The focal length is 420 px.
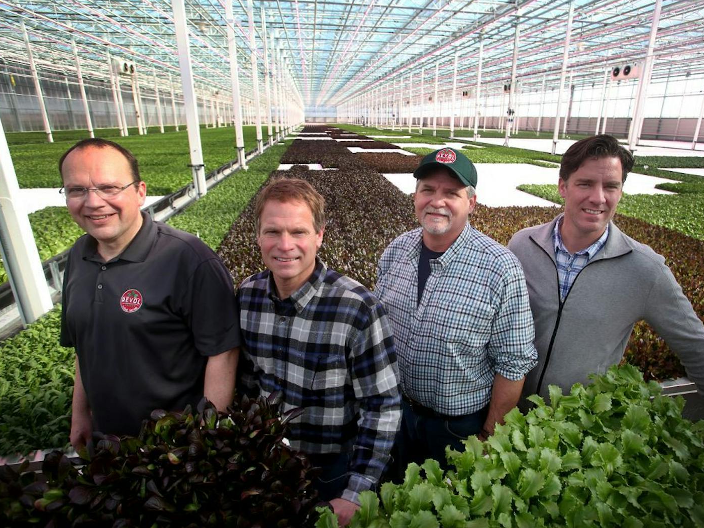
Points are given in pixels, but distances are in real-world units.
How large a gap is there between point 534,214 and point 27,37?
27.0 m

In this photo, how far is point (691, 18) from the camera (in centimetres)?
2310

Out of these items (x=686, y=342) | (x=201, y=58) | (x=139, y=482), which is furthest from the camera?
(x=201, y=58)

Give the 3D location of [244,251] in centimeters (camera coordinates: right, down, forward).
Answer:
(-145, -16, 561)

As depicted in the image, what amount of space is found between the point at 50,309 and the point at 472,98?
71797mm

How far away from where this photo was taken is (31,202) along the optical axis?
11.1 metres

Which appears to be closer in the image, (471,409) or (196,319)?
(196,319)

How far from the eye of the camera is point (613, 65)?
99.9ft

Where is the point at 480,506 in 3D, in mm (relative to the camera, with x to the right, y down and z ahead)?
(418, 790, 1352)

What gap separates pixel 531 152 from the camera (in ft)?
83.8

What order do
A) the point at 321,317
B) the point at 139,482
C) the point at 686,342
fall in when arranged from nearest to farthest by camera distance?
the point at 139,482, the point at 321,317, the point at 686,342

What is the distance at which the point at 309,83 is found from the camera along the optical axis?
237 feet

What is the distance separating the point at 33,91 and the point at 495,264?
157 ft

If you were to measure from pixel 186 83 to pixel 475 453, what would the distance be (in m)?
10.8

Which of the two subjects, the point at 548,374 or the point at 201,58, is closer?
the point at 548,374

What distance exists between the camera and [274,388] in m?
1.94

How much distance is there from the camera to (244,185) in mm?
12197

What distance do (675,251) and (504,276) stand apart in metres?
5.56

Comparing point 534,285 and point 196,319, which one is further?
point 534,285

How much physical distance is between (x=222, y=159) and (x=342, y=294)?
18589 mm

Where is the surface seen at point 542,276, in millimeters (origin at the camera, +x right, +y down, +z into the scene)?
(1100, 70, 2398)

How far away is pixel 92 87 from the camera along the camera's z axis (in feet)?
146

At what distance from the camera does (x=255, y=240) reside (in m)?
6.14
